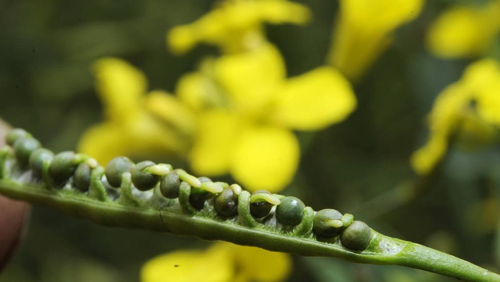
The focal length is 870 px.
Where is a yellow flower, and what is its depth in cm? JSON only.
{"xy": [259, 114], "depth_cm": 8.5}
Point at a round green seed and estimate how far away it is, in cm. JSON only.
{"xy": [327, 223], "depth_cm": 5.3}
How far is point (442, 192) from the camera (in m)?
0.099
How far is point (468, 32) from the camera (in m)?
0.100
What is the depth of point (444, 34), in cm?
10.1
